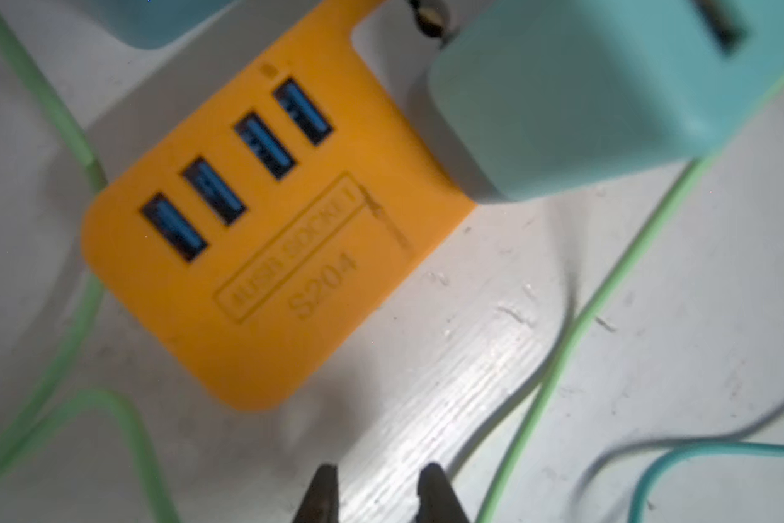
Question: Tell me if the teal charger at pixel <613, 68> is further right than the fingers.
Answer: yes

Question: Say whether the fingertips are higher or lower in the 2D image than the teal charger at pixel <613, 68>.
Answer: lower

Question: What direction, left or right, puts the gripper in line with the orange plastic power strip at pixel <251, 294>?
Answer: left

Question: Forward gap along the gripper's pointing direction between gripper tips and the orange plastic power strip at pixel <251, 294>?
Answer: 7 millimeters

